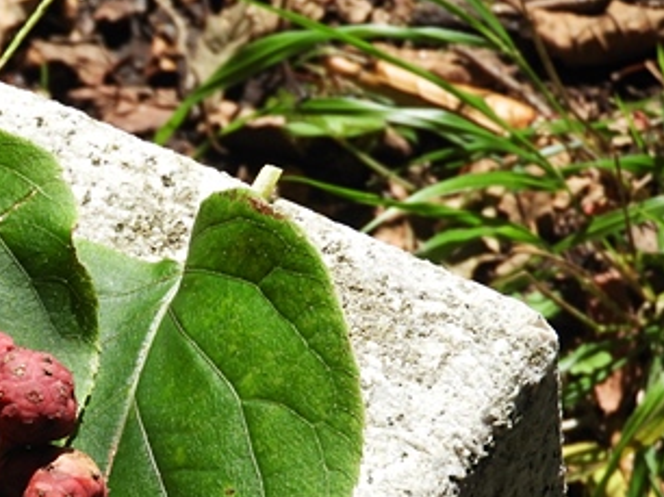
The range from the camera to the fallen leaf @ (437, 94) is 88.1 cm.
